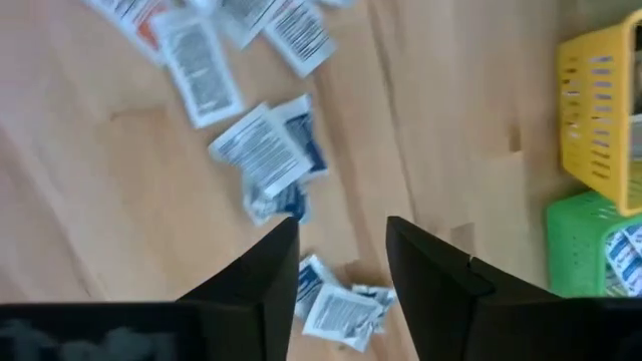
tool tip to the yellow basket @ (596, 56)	183 mm.
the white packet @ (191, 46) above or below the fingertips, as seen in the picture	Above.
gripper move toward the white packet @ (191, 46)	84 mm to the left / 62 mm up / 103 mm forward.
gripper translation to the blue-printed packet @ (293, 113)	27 mm to the left / 23 mm up / 109 mm forward.
